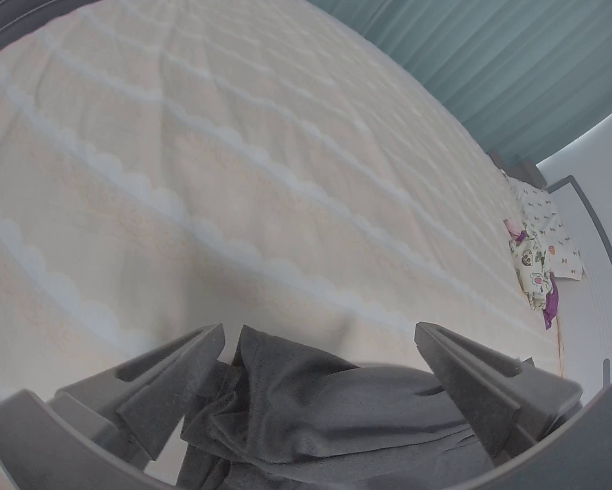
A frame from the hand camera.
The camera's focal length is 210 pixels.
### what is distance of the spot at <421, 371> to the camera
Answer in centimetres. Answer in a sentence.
I'd estimate 16.1 centimeters.

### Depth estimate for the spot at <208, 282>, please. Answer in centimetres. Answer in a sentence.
It's about 12.0 centimeters away.

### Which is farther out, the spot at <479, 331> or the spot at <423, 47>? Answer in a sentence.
That would be the spot at <423, 47>.

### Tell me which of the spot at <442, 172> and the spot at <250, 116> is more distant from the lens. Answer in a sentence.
It's the spot at <442, 172>.

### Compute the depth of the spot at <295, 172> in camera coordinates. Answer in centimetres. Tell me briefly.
Approximately 17.8 centimeters.

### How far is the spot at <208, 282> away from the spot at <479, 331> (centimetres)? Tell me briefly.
approx 34.3 centimeters

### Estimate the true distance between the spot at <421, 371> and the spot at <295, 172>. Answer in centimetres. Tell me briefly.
Roughly 21.2 centimeters in a straight line.

